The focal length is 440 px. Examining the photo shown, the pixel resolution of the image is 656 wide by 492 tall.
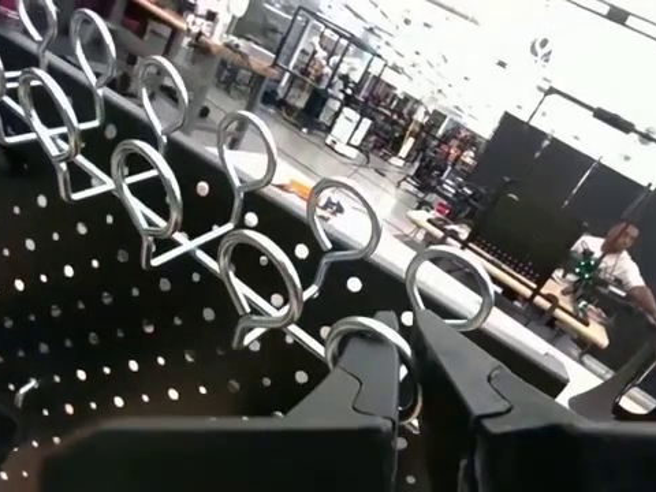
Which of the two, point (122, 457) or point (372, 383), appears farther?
point (372, 383)

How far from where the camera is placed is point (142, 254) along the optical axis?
0.669ft

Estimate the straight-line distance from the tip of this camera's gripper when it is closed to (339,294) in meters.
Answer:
0.067

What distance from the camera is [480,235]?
7.487ft

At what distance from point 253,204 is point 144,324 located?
8.4cm

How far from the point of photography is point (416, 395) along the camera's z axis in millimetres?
88

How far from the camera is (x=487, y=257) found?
2268mm

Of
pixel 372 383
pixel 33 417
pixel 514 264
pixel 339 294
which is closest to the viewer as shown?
pixel 372 383

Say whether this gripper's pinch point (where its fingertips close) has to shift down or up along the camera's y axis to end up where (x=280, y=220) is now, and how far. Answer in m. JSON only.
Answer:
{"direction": "up", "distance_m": 0.029}

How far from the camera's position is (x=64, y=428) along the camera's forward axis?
23.9cm

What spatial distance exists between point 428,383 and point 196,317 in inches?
5.76

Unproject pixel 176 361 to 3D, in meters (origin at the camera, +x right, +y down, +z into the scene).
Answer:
(-0.070, 0.054, 0.209)

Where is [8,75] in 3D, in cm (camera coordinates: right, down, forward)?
(-14.7, -7.9, 21.3)

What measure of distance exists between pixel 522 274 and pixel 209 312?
2258 millimetres

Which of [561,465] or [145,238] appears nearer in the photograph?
[561,465]

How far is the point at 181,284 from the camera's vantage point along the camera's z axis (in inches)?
7.98

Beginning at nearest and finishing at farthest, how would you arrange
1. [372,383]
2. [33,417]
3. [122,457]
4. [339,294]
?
[122,457]
[372,383]
[339,294]
[33,417]

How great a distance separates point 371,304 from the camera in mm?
169

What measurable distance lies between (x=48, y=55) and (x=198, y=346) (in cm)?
14.9

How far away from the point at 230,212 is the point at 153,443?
0.158 m

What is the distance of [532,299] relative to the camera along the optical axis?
206.8 centimetres

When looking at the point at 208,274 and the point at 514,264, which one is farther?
the point at 514,264

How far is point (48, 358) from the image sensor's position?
0.236 metres

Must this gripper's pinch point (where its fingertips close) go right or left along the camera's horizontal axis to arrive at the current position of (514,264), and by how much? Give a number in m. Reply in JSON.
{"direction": "right", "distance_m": 0.952}

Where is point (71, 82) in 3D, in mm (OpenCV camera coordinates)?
(-113, -72, 202)

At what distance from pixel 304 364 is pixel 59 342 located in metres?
0.134

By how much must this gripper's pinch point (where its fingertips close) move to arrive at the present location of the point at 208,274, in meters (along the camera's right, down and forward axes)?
(-0.071, -0.007, 0.089)
